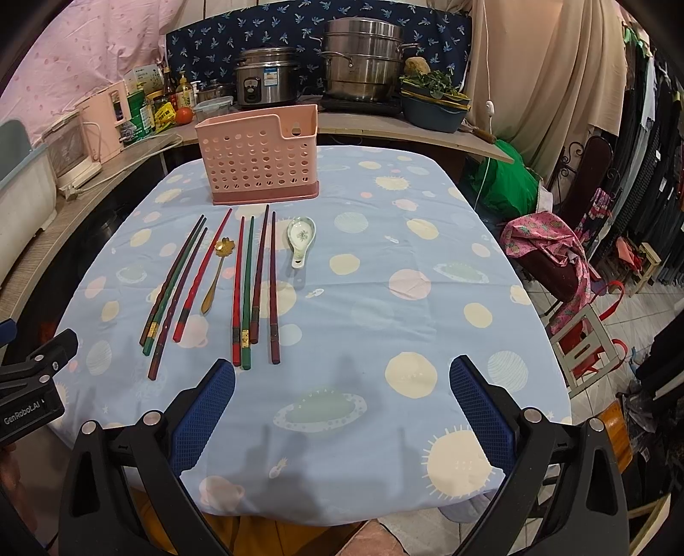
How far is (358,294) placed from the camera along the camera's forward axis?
0.28m

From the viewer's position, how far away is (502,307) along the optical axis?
27.4 centimetres

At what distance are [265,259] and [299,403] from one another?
18.0 centimetres

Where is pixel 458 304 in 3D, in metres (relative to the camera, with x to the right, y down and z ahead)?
(0.127, 0.019, 0.274)

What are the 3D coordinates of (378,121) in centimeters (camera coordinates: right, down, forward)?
(10.7, -51.2, 70.1)

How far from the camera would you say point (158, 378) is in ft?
0.66

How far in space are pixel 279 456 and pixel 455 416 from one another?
5.87 inches

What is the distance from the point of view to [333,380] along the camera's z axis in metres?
0.22

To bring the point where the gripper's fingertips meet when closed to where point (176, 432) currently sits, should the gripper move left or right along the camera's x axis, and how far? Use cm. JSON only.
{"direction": "left", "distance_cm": 5.1}

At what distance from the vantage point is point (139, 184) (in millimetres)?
583

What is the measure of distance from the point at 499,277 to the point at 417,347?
169 mm

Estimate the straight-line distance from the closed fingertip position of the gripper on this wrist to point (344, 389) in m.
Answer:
0.10

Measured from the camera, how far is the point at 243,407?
0.641 feet

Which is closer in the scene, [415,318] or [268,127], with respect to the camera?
[415,318]

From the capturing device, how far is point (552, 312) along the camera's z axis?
115.7 centimetres

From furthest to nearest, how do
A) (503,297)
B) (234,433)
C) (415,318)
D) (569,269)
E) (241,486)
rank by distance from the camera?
(569,269), (503,297), (415,318), (234,433), (241,486)

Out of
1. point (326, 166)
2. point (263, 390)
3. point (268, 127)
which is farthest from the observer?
point (326, 166)

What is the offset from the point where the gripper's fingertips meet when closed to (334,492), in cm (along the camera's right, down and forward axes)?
(-0.8, 11.5, 2.3)

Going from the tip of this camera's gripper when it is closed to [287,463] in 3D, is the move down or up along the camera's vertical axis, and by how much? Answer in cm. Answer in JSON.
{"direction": "down", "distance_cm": 9.8}

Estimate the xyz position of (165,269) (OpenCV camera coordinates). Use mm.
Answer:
(-241, -24, 299)

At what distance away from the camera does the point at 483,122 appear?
0.89 m

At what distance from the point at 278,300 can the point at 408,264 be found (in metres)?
0.16

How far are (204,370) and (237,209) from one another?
0.880 ft

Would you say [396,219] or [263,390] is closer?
[263,390]

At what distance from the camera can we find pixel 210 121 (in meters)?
0.33

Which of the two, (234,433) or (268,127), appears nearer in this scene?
(234,433)

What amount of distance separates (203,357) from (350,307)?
0.509ft
